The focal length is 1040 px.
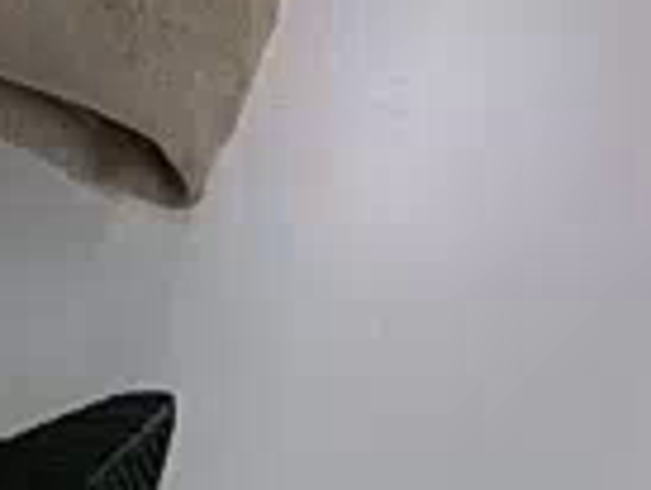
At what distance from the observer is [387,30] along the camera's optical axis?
0.36m

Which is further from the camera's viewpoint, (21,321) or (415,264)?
(415,264)

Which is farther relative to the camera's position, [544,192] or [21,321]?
[544,192]

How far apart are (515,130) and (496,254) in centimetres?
5.4

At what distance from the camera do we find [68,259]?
268 millimetres

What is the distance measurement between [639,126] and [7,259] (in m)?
0.30

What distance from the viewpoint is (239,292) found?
0.979 feet

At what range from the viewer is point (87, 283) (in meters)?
0.27

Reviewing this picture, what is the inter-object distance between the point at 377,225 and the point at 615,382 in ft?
0.45

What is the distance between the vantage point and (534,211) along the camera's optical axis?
1.289ft

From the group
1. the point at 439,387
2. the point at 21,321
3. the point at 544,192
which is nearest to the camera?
the point at 21,321

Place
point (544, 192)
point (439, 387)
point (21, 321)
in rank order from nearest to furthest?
point (21, 321)
point (439, 387)
point (544, 192)

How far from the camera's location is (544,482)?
367 mm

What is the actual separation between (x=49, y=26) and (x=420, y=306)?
0.14 meters

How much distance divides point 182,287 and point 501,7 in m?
0.19

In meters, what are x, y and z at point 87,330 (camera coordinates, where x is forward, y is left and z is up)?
(0.268, 0.055, -0.020)

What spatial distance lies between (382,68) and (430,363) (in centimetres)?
10.0

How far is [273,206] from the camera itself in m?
0.31

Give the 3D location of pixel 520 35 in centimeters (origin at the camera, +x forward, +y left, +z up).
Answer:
(40.9, -7.8, 8.5)

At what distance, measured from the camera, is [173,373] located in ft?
0.92

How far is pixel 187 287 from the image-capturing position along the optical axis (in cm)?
28.8

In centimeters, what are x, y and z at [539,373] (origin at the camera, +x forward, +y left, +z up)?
(37.7, -7.9, -4.7)
